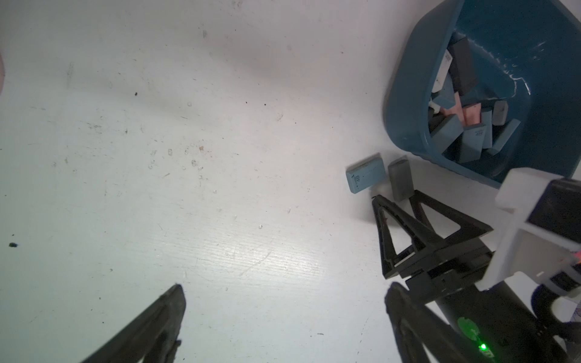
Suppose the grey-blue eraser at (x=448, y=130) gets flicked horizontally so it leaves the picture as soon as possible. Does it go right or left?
Right
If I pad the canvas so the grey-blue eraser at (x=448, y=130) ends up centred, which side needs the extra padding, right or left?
Right
